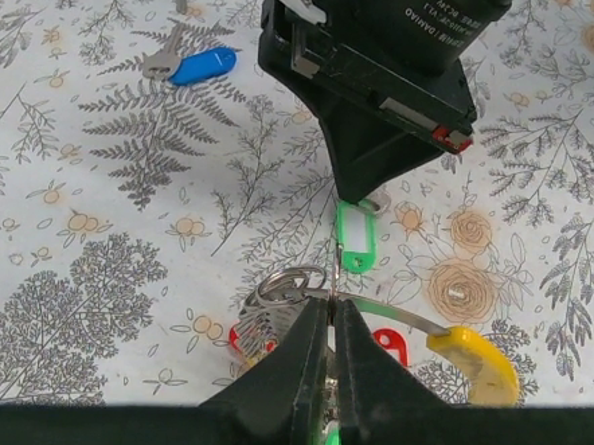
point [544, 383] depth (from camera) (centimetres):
26.9
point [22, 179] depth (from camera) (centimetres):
32.0
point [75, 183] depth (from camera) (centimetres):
32.0
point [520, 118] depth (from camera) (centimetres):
35.8
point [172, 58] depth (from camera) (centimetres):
36.7
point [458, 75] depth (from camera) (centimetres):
23.6
